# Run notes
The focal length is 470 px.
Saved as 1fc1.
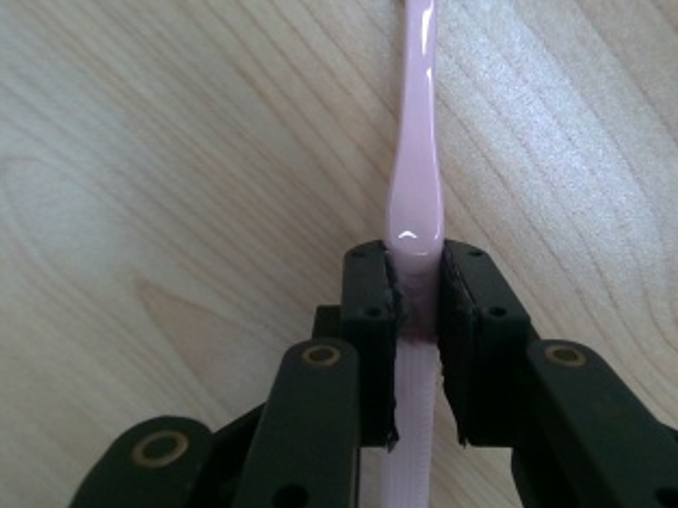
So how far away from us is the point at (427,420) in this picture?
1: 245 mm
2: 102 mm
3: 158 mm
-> 2
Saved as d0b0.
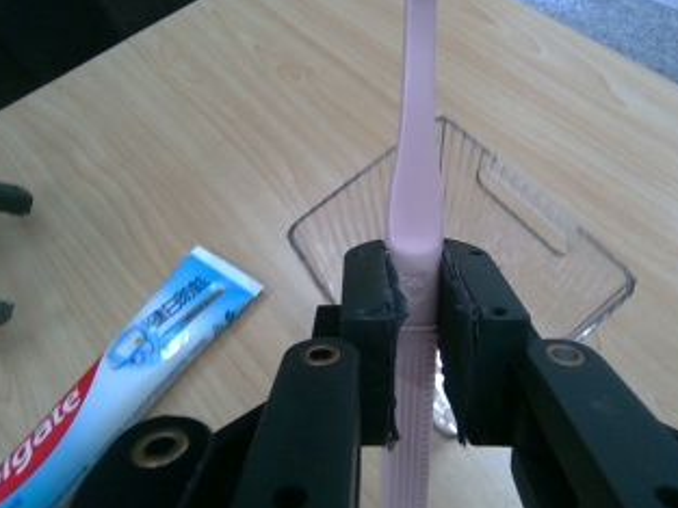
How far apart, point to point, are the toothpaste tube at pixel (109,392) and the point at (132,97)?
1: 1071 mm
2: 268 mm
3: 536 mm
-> 2
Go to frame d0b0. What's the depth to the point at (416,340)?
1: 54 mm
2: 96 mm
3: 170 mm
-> 2
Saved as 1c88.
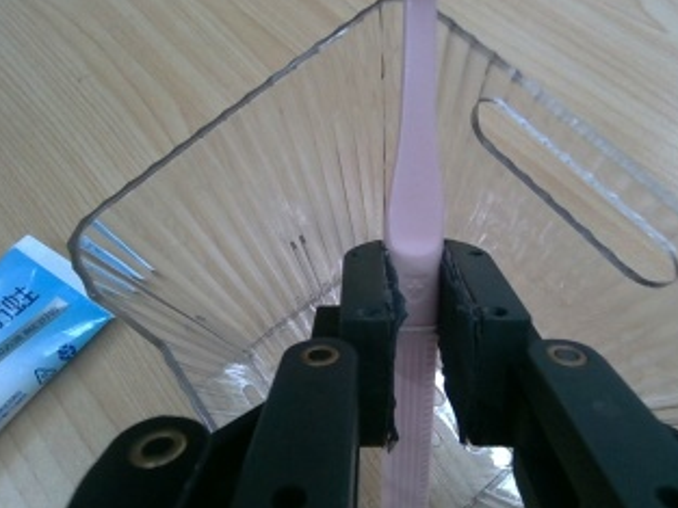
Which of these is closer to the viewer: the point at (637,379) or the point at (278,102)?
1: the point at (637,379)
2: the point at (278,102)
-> 2
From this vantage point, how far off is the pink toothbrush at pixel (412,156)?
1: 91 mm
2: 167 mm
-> 1
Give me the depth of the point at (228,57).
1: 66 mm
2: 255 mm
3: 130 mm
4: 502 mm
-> 2
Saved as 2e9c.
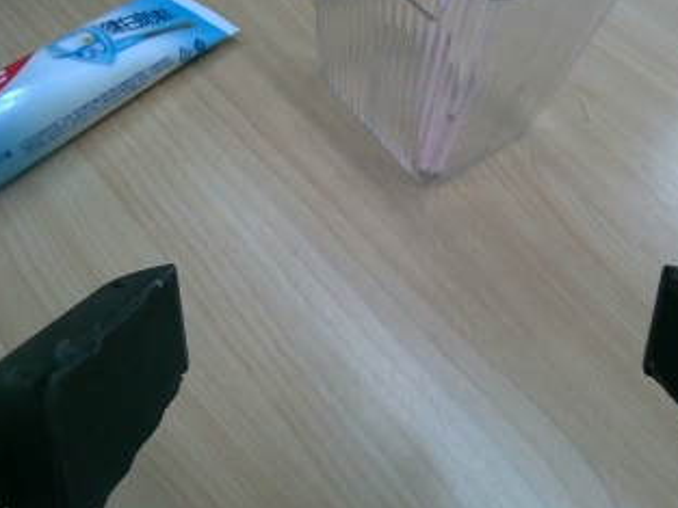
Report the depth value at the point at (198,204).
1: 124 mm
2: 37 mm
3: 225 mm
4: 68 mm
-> 3
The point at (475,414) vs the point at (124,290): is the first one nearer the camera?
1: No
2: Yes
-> 1
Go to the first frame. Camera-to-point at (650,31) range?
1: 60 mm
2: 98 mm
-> 2
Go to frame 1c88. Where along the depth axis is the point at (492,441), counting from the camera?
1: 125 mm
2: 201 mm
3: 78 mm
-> 3
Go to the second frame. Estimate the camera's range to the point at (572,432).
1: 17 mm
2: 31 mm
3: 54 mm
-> 3
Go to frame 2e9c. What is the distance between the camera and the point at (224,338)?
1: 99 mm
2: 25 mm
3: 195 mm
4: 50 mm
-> 3
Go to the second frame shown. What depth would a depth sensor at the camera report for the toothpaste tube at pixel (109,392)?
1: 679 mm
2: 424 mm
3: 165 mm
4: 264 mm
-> 4
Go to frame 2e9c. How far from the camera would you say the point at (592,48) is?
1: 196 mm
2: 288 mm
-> 2
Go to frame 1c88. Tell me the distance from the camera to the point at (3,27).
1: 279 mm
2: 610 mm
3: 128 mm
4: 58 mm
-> 1
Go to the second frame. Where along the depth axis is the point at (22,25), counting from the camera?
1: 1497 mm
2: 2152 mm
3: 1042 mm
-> 3
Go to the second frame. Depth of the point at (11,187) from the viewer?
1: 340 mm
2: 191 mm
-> 1
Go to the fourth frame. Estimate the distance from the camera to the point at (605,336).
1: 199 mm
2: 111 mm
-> 1
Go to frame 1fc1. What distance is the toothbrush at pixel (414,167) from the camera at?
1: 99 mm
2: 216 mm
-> 1
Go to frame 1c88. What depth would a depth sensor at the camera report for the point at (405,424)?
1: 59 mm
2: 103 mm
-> 2
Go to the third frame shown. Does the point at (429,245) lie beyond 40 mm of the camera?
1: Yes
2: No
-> 1
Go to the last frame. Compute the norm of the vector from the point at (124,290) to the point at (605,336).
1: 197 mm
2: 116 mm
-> 1
